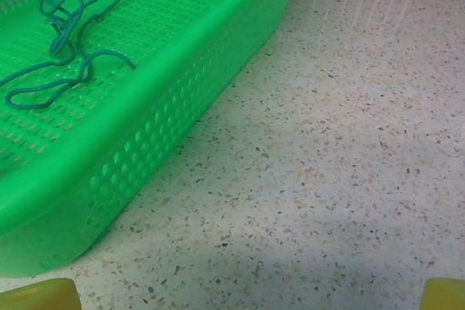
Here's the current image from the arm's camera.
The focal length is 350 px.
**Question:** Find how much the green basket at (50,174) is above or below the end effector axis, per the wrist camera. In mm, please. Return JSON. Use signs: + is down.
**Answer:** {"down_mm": -31}

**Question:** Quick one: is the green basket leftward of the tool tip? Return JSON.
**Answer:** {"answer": true}

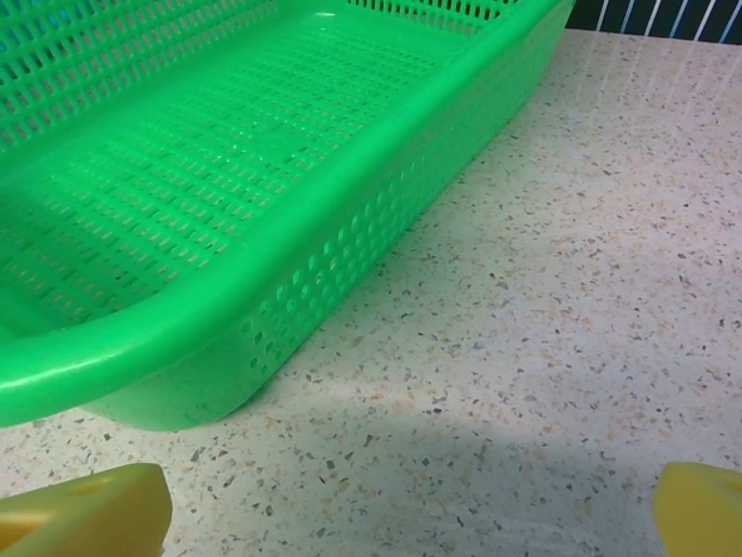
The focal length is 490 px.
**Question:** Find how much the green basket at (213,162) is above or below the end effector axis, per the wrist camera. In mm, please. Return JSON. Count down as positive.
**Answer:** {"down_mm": -25}

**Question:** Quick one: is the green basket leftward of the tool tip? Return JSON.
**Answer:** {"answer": true}

